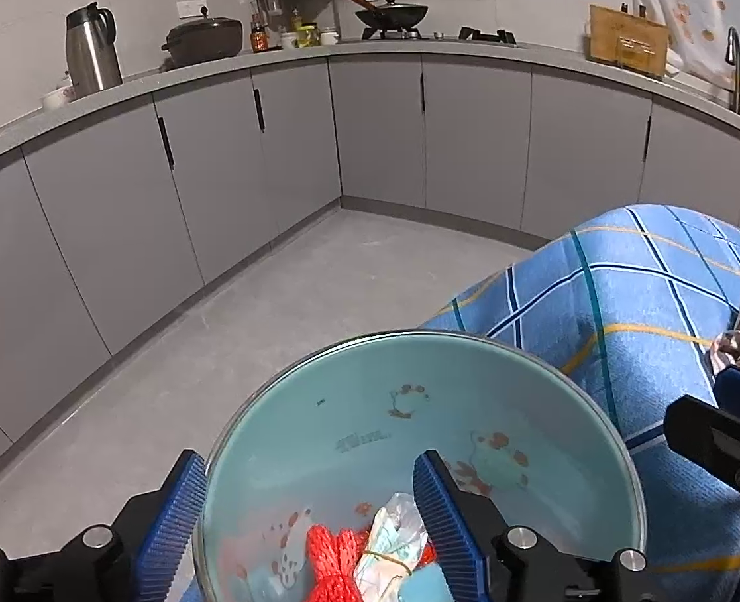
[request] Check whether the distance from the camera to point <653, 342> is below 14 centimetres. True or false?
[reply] False.
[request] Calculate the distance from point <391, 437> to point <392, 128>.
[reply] 150.7 centimetres.
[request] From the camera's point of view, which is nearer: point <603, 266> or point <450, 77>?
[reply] Point <603, 266>.
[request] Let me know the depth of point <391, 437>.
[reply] 29.3 centimetres.
